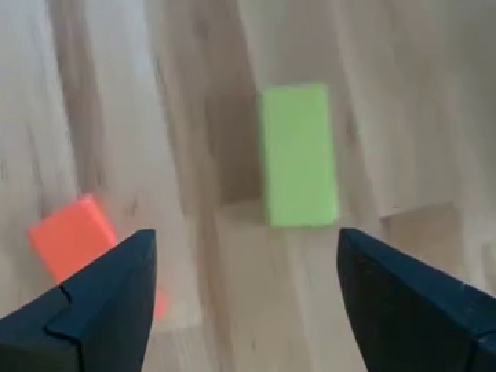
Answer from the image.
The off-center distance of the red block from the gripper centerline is 6 cm to the left.
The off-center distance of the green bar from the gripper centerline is 3 cm to the right.
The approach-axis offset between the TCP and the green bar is 9 cm.
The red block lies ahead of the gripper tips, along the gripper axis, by 7 cm.
